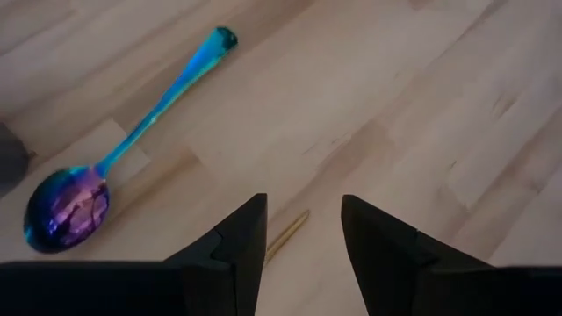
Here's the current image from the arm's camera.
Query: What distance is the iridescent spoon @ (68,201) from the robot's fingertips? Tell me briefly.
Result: Distance from the fingertips to the iridescent spoon @ (68,201): 6.4 inches.
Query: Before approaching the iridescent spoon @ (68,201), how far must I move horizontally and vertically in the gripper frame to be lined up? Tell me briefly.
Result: Shift 5.8 inches left and 1.2 inches down.
